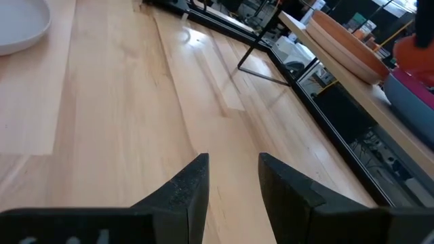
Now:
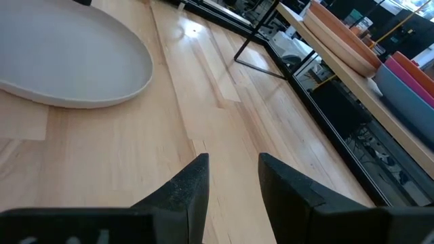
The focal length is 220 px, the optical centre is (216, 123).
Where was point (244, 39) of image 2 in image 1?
[247, 47]
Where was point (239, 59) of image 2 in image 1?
[242, 67]
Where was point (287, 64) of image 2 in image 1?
[291, 71]
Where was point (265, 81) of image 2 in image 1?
[269, 88]
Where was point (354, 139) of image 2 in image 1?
[360, 143]
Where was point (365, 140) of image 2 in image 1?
[372, 144]
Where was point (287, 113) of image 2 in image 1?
[291, 120]
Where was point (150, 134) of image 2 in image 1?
[155, 146]
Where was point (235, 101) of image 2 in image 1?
[239, 110]
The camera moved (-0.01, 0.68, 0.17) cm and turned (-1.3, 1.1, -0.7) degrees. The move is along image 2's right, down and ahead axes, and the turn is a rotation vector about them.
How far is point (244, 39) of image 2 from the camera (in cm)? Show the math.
Match in image 1: (247, 47)
Lens distortion: small
With the camera's turn undone = (247, 47) rotated by (1.3, -1.1, 0.7) degrees = (244, 42)
Disparity in y = 42 - 39 = 3 px, too small to triangulate
Depth by eye: about 65.8 cm
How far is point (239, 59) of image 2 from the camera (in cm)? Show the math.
Match in image 1: (242, 67)
Lens distortion: small
With the camera's turn undone = (242, 67) rotated by (1.3, -1.1, 0.7) degrees = (239, 62)
Disparity in y = 62 - 59 = 3 px, too small to triangulate
Depth by eye: about 52.7 cm
